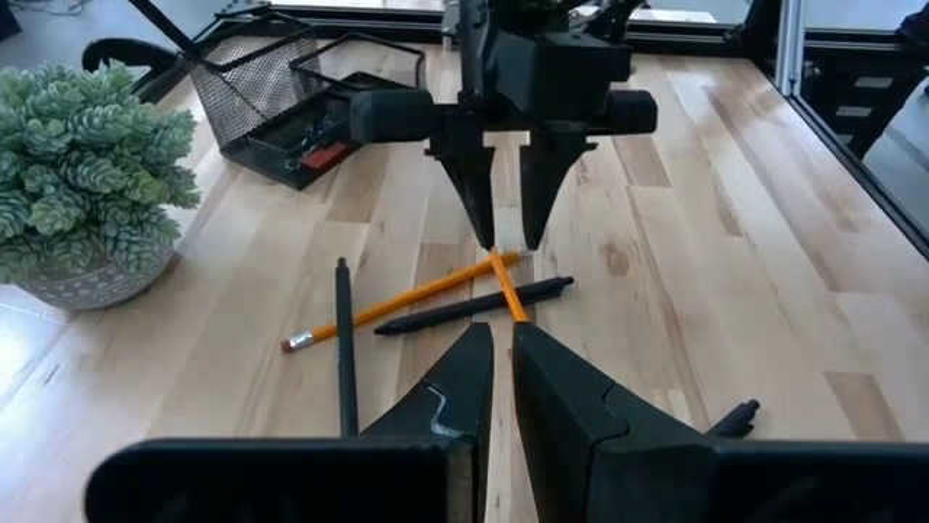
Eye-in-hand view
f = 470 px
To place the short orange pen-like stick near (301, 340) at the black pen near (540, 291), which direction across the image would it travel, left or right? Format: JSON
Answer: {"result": "right"}
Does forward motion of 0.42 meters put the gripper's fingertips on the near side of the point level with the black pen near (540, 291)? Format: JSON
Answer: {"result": false}
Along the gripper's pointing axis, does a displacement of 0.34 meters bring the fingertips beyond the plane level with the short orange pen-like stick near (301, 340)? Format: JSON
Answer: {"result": true}
